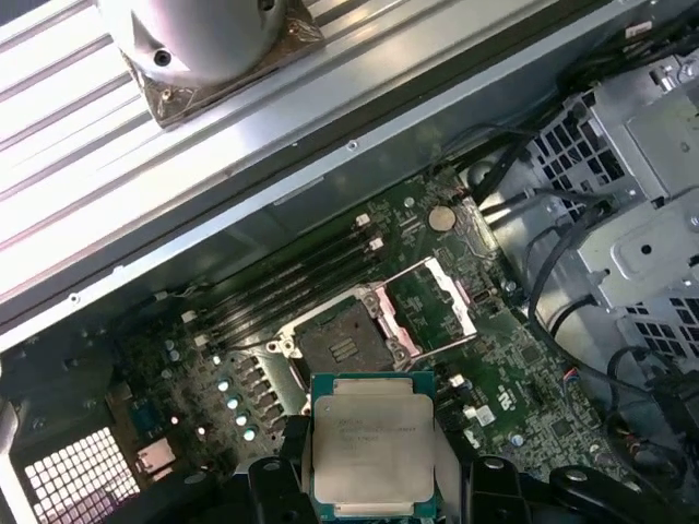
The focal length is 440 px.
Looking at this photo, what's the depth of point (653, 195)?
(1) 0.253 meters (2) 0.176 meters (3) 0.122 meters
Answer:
1
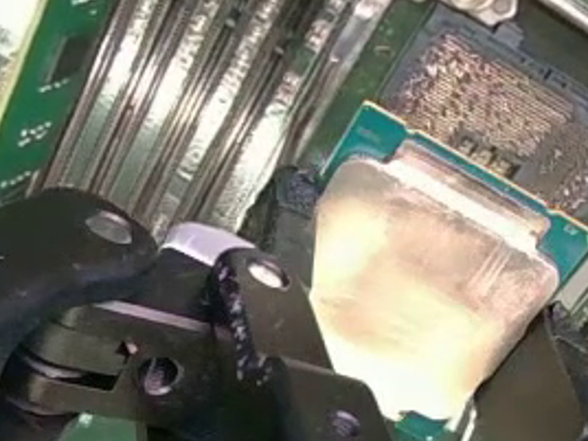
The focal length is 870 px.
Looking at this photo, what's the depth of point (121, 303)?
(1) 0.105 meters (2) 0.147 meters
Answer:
1
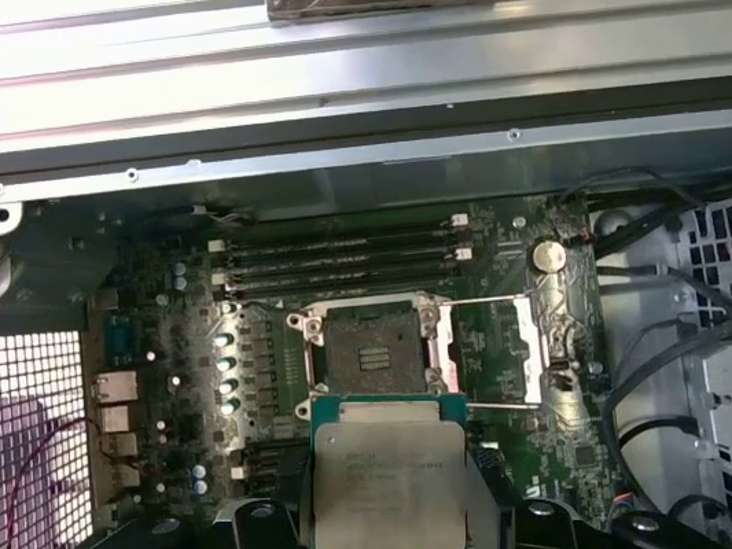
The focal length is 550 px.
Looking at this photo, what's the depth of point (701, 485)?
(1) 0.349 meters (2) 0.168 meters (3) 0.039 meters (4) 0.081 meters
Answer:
1
